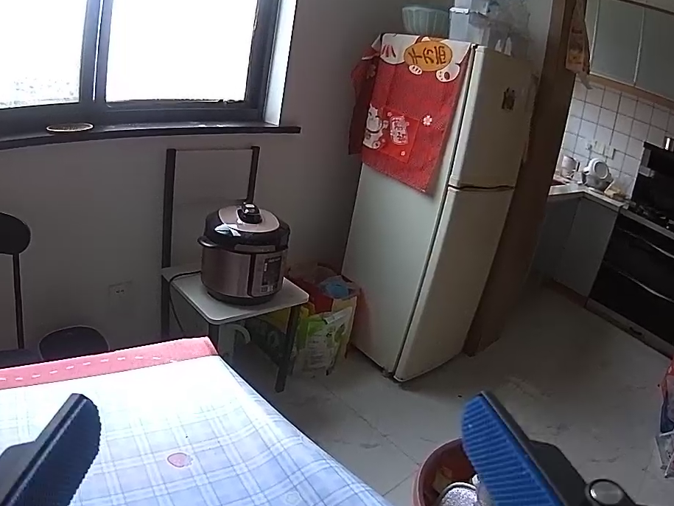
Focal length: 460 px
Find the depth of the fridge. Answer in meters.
1.66 metres
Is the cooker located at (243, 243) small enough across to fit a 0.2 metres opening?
no
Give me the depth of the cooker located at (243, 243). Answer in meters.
1.34 metres
